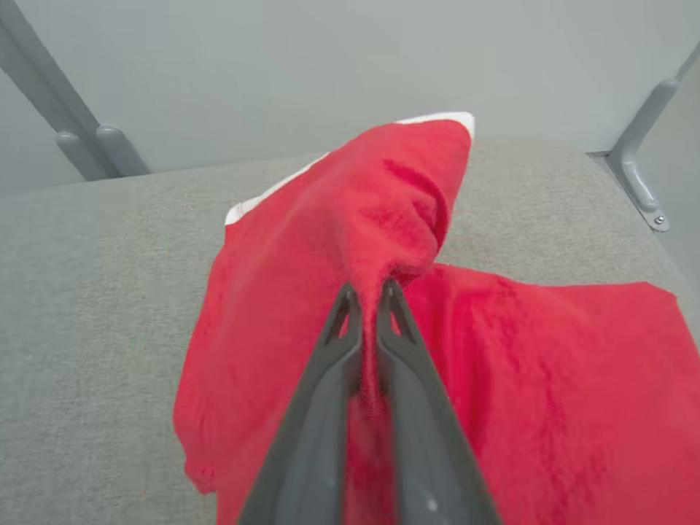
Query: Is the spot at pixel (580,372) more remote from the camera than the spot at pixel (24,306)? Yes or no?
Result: no
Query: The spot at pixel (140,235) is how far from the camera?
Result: approximately 27.1 centimeters
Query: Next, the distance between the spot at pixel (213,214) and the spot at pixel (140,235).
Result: approximately 5.5 centimeters
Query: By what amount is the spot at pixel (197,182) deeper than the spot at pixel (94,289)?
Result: approximately 6.3 centimeters
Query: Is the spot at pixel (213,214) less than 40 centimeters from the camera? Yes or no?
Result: yes
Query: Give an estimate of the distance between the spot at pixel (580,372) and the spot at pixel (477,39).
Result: approximately 47.5 centimeters
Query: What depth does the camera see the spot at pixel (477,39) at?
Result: approximately 48.7 centimeters
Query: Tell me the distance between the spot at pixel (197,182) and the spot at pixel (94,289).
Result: approximately 11.5 centimeters
